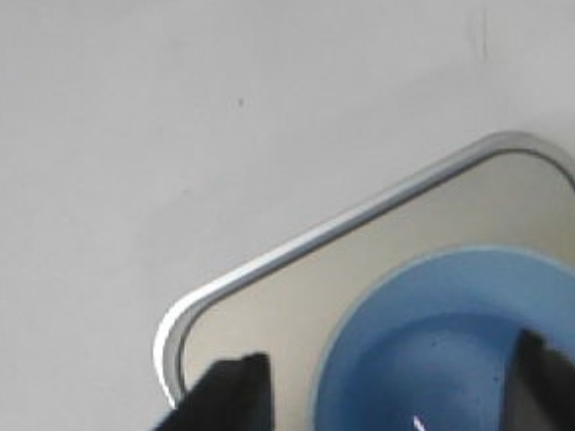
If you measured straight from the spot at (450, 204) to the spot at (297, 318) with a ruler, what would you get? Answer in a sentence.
From the spot at (450, 204) to the spot at (297, 318) it is 2.3 in.
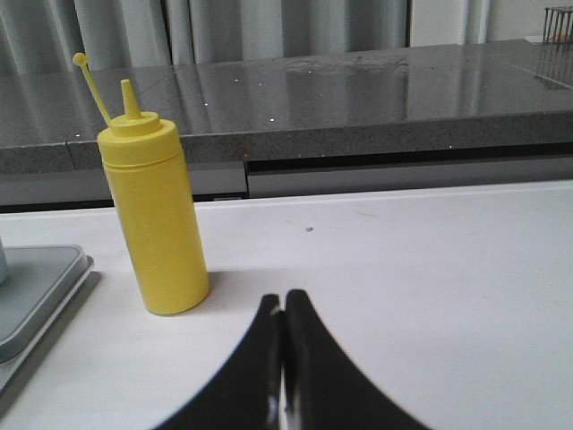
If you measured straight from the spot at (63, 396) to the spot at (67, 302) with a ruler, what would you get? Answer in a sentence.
From the spot at (63, 396) to the spot at (67, 302) it is 4.7 in.
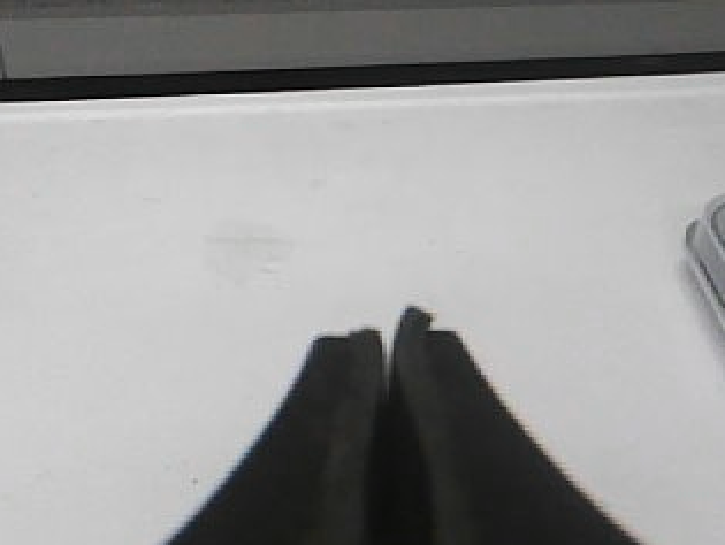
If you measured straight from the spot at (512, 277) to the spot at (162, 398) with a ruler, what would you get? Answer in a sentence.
From the spot at (512, 277) to the spot at (162, 398) it is 6.4 in.
